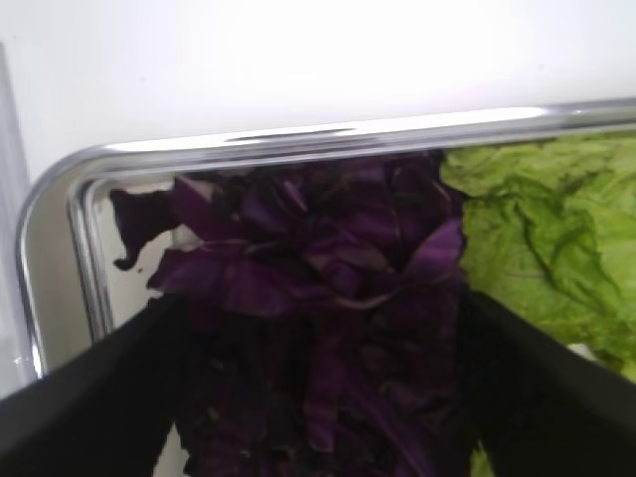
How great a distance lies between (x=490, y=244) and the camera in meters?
0.139

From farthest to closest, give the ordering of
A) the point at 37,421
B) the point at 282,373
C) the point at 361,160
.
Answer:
1. the point at 282,373
2. the point at 361,160
3. the point at 37,421

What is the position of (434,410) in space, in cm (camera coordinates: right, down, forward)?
(3.5, 5.9, 14.8)

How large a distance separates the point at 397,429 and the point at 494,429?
6.0 cm

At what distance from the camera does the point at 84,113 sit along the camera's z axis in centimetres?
15.2

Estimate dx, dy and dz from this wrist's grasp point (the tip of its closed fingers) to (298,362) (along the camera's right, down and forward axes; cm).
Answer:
(-0.7, 1.6, 2.5)

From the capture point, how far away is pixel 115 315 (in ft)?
0.527

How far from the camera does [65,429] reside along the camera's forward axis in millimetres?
66

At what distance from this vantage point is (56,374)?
0.081 metres

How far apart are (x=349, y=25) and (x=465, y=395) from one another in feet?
0.359

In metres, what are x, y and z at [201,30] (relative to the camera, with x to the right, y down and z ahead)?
(-0.036, -0.057, 0.150)

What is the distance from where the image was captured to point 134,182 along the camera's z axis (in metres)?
0.141

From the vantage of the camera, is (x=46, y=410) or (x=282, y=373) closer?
(x=46, y=410)

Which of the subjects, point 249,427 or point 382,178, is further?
point 249,427

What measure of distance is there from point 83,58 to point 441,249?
12.2cm

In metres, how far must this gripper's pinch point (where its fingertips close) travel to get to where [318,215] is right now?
0.028

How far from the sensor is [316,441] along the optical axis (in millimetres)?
149

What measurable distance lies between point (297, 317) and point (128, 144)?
6.7 cm

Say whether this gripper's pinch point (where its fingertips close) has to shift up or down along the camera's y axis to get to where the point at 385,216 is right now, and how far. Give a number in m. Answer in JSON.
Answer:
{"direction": "up", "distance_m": 0.028}

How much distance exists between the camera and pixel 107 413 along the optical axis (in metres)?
0.080

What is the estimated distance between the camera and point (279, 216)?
0.415ft

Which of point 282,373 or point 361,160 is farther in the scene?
point 282,373

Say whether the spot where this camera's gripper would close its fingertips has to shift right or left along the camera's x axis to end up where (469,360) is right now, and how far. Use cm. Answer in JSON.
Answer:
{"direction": "right", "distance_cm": 3.3}

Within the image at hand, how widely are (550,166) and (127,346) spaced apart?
0.115 meters

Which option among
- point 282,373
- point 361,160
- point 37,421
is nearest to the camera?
point 37,421

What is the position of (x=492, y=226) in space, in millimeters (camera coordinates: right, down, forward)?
(49, 3, 139)

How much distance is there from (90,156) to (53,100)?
3.6 cm
